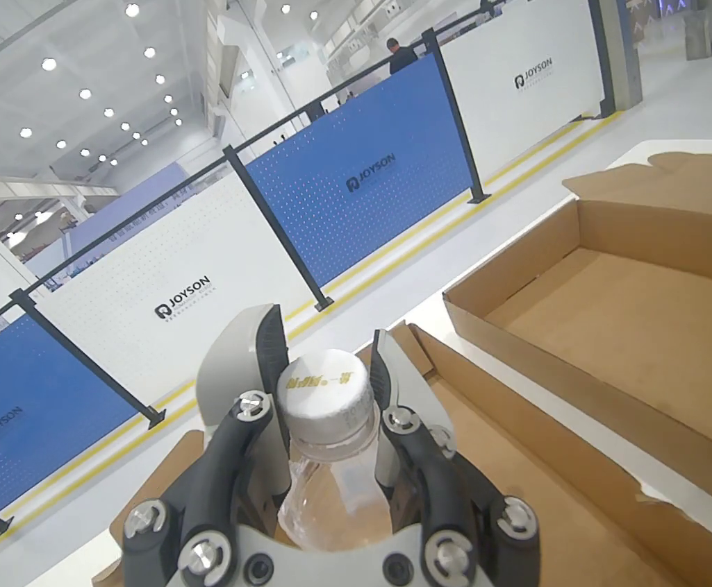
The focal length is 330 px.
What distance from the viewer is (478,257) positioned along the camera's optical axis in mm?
2013

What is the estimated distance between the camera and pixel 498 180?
2701 millimetres

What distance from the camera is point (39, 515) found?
1.800 metres

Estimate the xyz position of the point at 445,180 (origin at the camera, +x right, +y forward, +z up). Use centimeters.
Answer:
(64.3, 255.1, 81.4)

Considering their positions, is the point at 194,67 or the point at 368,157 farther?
the point at 194,67

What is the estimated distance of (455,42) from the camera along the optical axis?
2246 mm

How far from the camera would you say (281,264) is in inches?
89.16

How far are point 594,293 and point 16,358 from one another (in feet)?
8.897

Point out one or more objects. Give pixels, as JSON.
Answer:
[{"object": "clear bottle", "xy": [335, 454]}]

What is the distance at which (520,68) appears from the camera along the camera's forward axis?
2.470 meters

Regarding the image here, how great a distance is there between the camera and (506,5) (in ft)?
7.620

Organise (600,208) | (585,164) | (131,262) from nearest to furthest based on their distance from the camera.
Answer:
(600,208) → (131,262) → (585,164)

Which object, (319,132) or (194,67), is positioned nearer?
(319,132)

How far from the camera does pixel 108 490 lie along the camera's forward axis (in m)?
1.725

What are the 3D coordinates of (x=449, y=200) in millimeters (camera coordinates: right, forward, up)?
(690, 2626, 691)

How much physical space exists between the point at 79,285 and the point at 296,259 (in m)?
1.327

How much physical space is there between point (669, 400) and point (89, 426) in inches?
112.57

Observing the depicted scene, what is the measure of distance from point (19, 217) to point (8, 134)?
3.153ft
